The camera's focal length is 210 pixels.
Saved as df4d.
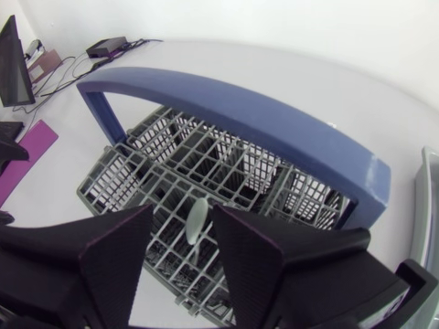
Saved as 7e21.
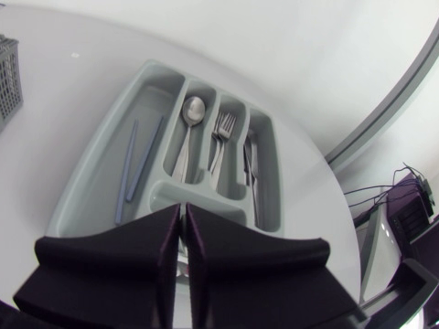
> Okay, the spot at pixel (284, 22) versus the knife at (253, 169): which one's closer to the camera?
knife at (253, 169)
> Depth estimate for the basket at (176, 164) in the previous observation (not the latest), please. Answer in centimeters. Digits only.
18.2
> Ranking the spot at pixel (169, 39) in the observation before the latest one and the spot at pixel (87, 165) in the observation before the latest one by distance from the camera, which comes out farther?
spot at pixel (169, 39) in the observation before the latest one
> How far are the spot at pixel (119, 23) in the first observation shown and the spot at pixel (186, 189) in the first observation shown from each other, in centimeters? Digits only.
101.8
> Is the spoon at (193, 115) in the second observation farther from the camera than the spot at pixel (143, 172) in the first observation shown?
Yes.
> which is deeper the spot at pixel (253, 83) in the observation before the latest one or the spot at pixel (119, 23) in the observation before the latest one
spot at pixel (119, 23) in the observation before the latest one
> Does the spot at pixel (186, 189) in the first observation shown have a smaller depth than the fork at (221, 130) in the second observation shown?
Yes.
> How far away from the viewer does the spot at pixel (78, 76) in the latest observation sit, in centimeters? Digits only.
30.8
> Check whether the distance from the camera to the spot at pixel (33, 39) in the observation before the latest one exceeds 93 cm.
Yes.
